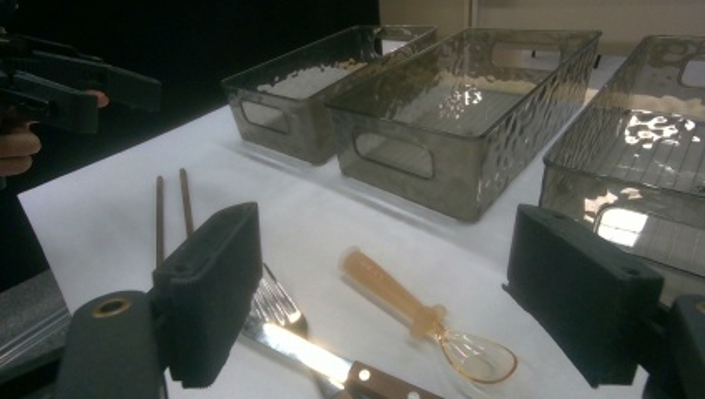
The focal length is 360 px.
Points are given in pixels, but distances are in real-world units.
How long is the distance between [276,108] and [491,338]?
0.959ft

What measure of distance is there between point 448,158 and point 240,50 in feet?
3.261

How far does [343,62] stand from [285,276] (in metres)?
0.417

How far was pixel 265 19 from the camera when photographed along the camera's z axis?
3.452 ft

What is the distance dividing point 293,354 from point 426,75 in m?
0.345

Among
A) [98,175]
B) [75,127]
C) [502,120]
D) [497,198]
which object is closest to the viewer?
[75,127]

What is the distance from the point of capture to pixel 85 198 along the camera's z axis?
1.369 ft

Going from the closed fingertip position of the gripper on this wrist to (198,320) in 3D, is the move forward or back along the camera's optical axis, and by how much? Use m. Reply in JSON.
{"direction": "back", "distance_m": 0.045}

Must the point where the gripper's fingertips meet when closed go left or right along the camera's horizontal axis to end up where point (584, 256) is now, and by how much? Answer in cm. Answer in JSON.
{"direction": "right", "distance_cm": 3.5}

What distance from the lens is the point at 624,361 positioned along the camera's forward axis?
6.4cm

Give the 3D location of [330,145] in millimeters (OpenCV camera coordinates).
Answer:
(-24, -58, 391)

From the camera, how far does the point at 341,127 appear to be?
327mm

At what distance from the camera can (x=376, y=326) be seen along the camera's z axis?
0.742ft

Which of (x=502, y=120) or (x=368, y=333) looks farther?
(x=502, y=120)

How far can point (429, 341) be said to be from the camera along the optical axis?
21.2 centimetres

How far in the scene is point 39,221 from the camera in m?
0.393

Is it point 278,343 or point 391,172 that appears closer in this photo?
point 278,343

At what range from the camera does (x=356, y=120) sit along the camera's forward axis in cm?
30.6

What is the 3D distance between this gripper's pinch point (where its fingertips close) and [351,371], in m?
0.118

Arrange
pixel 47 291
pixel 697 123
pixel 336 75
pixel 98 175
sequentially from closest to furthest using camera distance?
1. pixel 697 123
2. pixel 98 175
3. pixel 336 75
4. pixel 47 291

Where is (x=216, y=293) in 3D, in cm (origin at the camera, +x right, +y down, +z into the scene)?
(-2.7, 1.9, 7.3)

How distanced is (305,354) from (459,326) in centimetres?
9.4

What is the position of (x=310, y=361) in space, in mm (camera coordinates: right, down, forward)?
(-25, 95, 211)

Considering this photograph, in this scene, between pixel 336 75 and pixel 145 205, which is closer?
pixel 145 205

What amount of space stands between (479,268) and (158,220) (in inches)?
11.89

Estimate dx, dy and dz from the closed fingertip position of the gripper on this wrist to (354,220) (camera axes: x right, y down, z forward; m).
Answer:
(-0.006, 0.011, 0.199)

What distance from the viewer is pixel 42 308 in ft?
3.958
